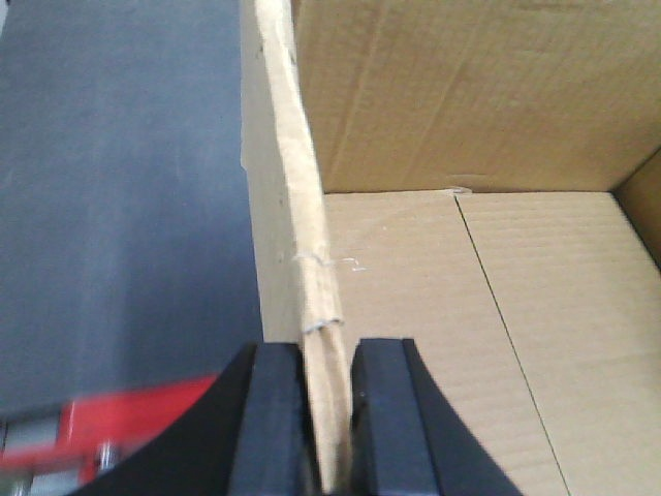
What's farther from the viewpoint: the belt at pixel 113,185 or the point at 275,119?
belt at pixel 113,185
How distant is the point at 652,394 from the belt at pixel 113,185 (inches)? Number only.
20.8
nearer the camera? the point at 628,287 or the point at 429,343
point at 429,343
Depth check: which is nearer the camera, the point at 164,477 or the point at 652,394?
point at 164,477
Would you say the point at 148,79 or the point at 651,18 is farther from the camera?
point at 148,79
